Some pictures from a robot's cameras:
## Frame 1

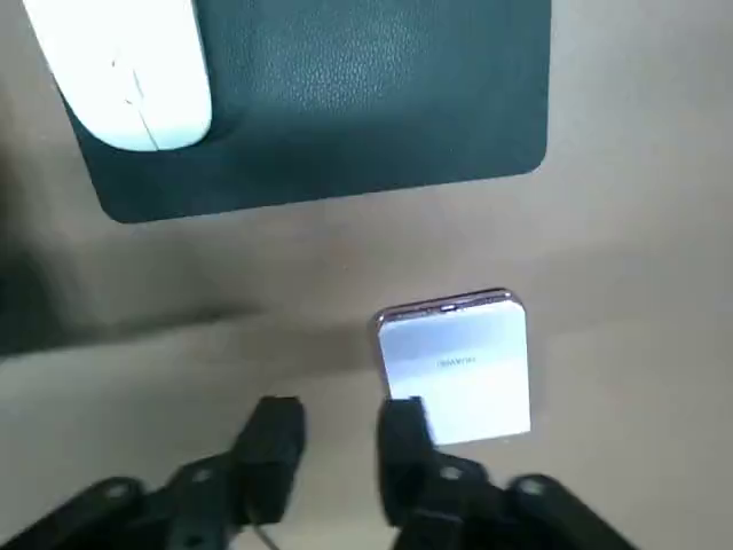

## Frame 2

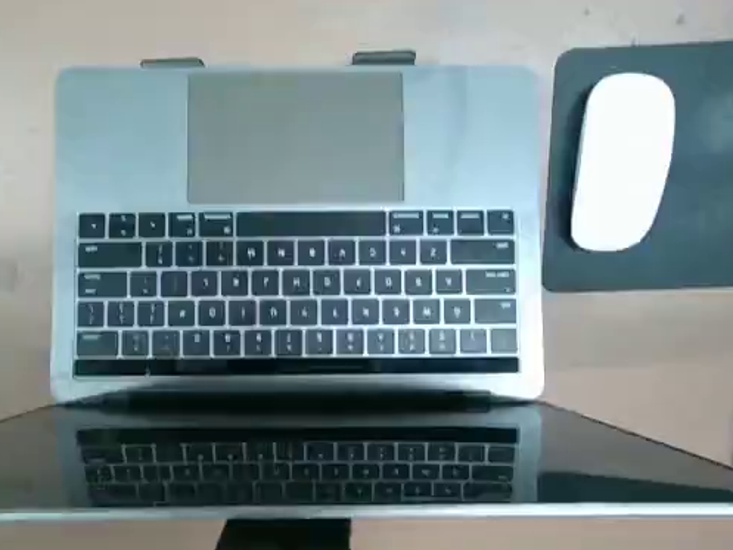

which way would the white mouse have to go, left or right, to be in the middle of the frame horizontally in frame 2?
left
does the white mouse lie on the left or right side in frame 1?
left
